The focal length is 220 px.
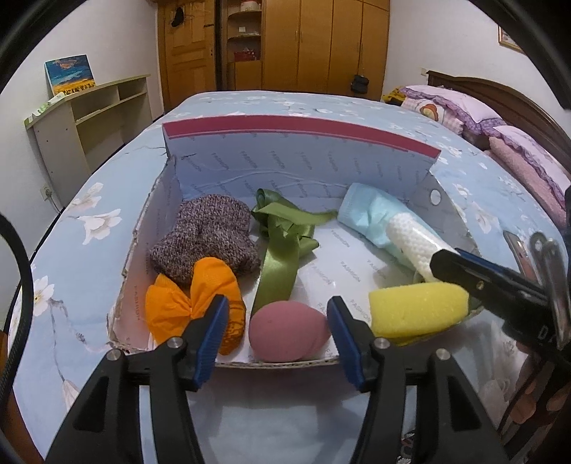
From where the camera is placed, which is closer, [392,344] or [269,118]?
[392,344]

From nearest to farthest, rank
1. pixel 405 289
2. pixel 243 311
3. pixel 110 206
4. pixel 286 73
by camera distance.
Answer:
pixel 405 289 → pixel 243 311 → pixel 110 206 → pixel 286 73

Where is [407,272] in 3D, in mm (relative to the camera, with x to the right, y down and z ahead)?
(121, 26, 175)

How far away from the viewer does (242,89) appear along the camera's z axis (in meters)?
2.273

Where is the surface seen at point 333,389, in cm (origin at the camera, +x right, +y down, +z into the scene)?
(3.7, 9.4, 11.5)

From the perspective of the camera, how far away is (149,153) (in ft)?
1.105

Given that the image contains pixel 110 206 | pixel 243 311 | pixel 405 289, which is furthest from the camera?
pixel 110 206

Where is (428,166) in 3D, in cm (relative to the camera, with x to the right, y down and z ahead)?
(17.1, -8.7, 18.9)

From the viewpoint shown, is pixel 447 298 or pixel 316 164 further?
pixel 316 164

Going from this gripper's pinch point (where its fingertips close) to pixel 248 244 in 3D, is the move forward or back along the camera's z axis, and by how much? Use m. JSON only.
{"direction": "forward", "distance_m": 0.023}

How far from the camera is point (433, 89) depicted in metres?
0.883

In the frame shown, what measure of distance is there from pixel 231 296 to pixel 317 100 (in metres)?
0.984

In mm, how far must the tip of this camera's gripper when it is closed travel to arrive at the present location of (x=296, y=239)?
56

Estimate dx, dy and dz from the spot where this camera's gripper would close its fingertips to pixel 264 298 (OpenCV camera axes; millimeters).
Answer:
(-7, 0, 7)

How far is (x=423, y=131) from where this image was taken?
2.109 feet

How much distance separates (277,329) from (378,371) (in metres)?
0.060

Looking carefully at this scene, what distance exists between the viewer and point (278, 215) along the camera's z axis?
18.0 centimetres

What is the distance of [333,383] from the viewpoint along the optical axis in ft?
0.386

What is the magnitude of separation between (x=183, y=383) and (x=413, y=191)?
28.1 centimetres

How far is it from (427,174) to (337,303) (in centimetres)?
20.4

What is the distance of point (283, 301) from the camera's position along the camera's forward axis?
0.121 metres

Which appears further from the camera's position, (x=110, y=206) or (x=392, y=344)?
(x=110, y=206)

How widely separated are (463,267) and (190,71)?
3.374 meters

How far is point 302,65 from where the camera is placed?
6.470 feet

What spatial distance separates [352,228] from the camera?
202 millimetres

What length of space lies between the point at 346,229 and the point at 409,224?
2.76 inches

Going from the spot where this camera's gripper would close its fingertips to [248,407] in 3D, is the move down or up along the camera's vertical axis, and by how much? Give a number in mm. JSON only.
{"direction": "down", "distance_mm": 65}
